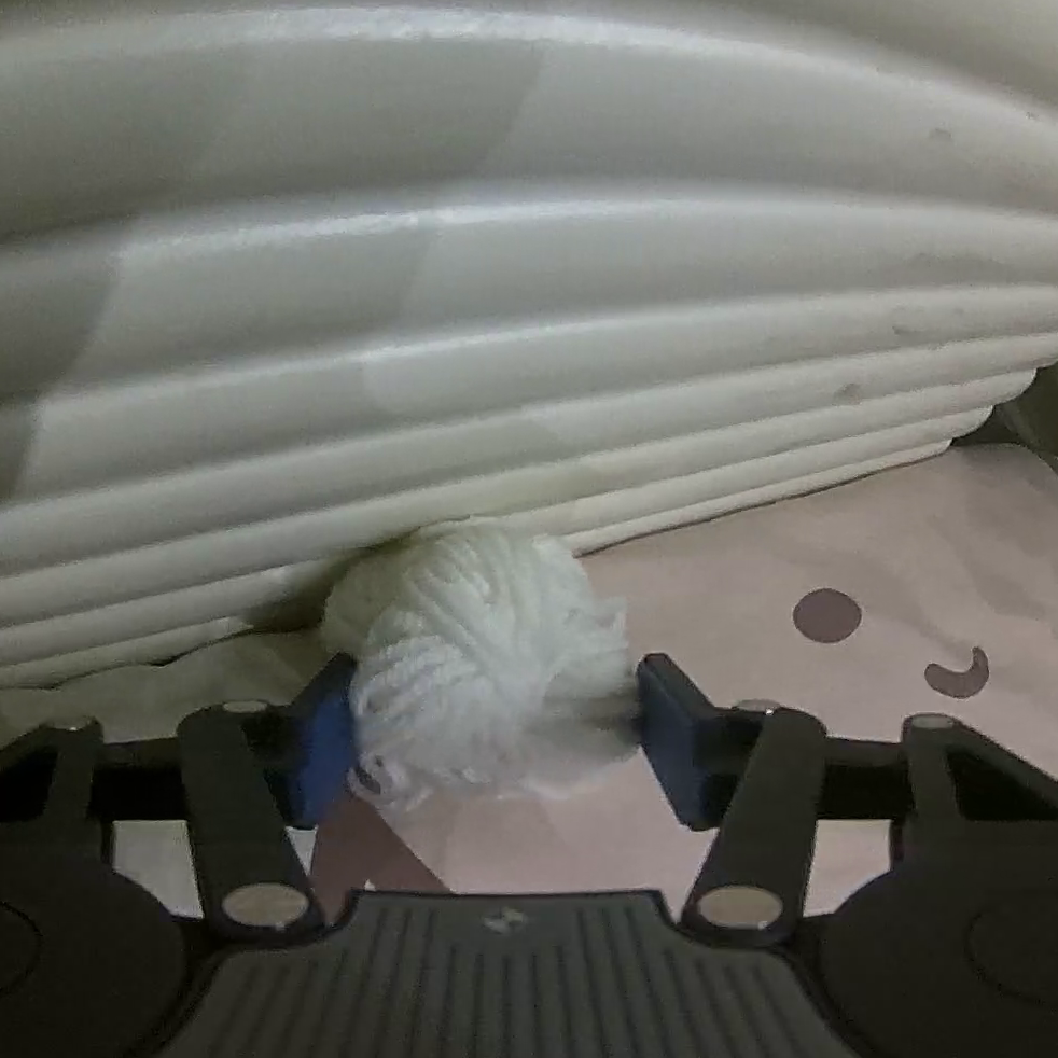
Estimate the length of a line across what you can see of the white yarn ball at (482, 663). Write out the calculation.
Actual size ~ 5.0 cm
Endpoints: (447, 526), (515, 787)
Size in the image = sqrt((515 - 447)**2 + (787 - 526)**2) = 270 px
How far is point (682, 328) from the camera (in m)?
0.129
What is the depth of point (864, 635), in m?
0.222
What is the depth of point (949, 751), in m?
0.086
